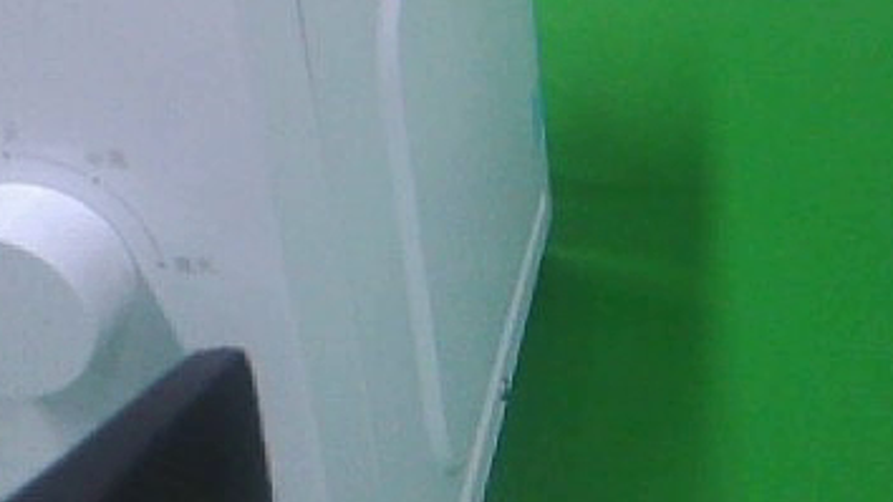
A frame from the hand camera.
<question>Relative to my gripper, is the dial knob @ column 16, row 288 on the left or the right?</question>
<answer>left</answer>
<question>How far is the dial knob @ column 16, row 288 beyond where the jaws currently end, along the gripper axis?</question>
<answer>roughly 98 mm</answer>
